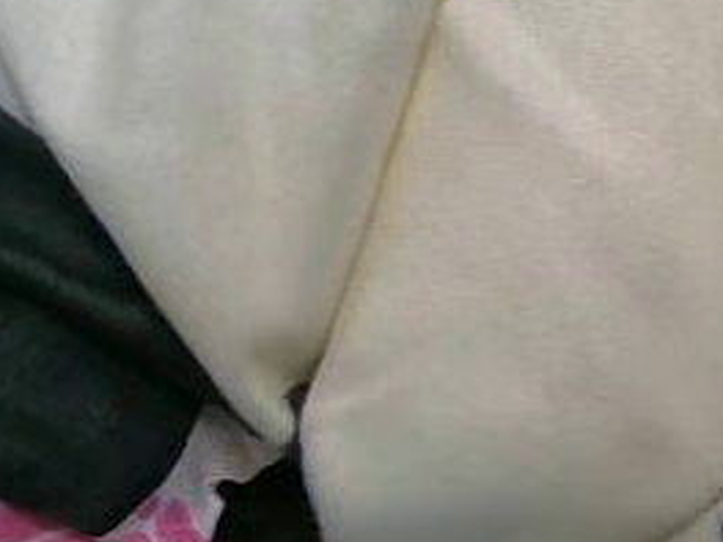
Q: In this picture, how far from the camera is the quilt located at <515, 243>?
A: roughly 7.8cm
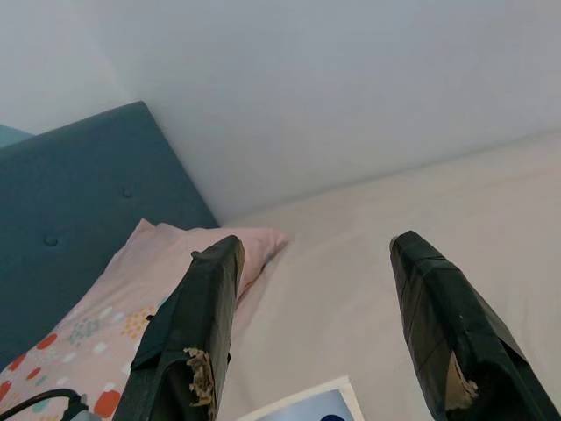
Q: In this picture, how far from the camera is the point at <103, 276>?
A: roughly 71.8cm
